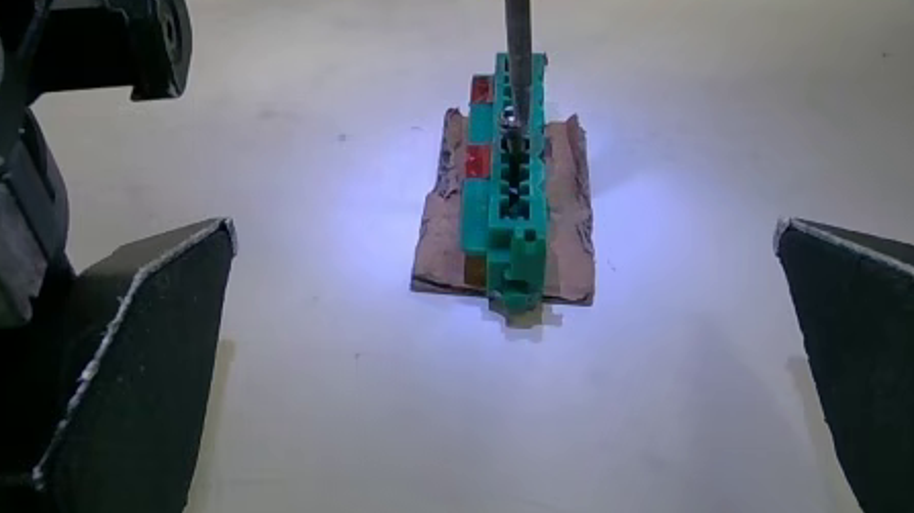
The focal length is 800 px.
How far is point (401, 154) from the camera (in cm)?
14.9
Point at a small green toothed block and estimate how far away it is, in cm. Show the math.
Position in the image: (506, 199)
Opposite edges: (465, 182), (544, 182)
Apparent size = 544 - 465 = 79 px
Actual size ≈ 1.3 cm
Depth = focal length × actual size / apparent size = 800 × 1.3 / 79 = 13.2 cm
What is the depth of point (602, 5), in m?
0.183
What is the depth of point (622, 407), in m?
0.111
